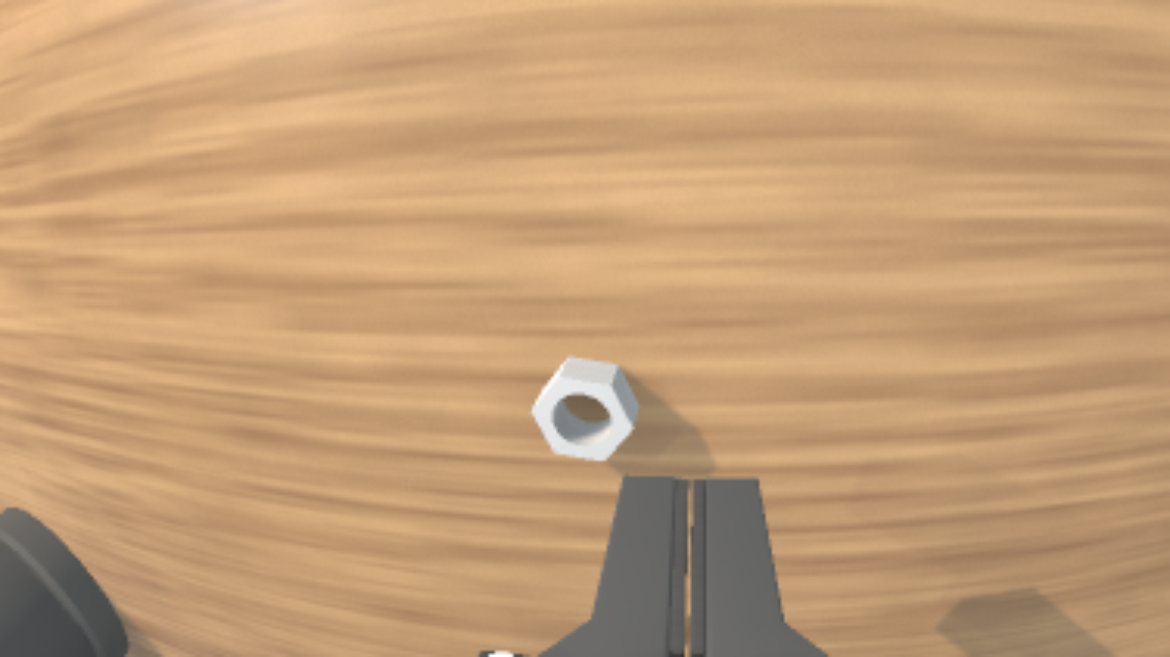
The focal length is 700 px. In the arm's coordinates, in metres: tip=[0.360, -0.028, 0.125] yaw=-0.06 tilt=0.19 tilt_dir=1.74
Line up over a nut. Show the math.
Nut: pixel (583, 431)
Where the gripper would land: (700, 391)
Offset right in the image ≈ -0.025 m
Offset up in the image ≈ -0.010 m
Image right, in the arm's axes = (cos(yaw), sin(yaw)) = (cos(-0.06), sin(-0.06)) = (0.998, -0.060)
Image up, in the arm's axes = (-sin(yaw), cos(yaw)) = (0.060, 0.998)
Move = offset right · image right + offset up · image up = -0.025 · (0.998, -0.060) + (-0.010) · (0.060, 0.998) = (-0.026, -0.008) m
Target = tip + move = (0.360, -0.028) + (-0.026, -0.008) = (0.334, -0.036) m
Length of the move = √((-0.026)² + (-0.008)²) = 0.027 m
Lined up to begin with (within 0.02 m)? 0.027 ≥ 0.02, so no
